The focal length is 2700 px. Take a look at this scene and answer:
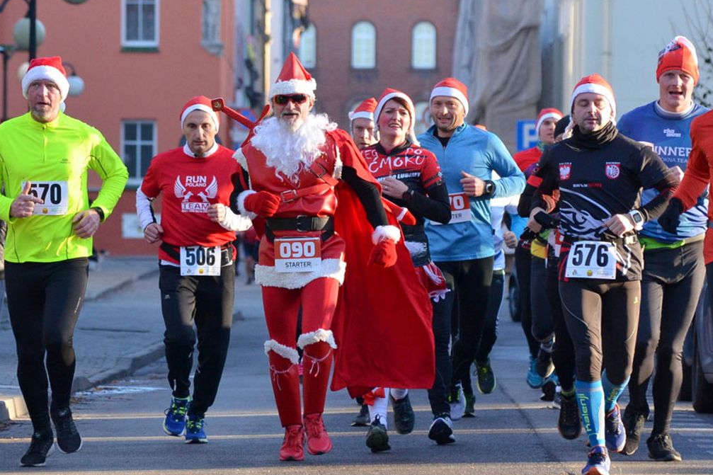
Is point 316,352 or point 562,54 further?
point 562,54

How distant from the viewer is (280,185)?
46.5ft

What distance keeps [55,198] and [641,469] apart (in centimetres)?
336

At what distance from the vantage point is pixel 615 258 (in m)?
13.2

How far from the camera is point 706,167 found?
13226 millimetres

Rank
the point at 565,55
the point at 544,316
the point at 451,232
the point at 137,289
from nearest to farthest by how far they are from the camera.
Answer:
the point at 451,232 → the point at 544,316 → the point at 137,289 → the point at 565,55

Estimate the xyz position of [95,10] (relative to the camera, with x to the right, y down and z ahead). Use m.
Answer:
(-7.04, -6.12, 72.82)

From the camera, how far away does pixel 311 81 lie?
48.6 feet

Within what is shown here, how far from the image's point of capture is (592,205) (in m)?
13.4

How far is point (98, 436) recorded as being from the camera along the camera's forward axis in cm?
1649

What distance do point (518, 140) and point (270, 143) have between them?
3176 centimetres

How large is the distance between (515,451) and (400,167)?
1990 mm

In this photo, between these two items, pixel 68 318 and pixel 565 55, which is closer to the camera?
pixel 68 318

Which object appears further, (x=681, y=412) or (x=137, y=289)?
(x=137, y=289)

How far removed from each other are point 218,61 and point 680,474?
61.4 m

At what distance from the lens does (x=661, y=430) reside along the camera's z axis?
1397cm

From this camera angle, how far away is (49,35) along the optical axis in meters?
72.6

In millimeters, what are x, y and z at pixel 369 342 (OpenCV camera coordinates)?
(76, 594, 15202)

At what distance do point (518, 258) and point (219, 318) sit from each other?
5782 millimetres

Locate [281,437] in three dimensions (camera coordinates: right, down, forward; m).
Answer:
(-0.45, 1.19, 16.17)

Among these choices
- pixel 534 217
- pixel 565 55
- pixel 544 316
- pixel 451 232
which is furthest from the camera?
pixel 565 55

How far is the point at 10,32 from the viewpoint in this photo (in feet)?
237

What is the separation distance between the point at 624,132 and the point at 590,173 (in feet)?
4.93
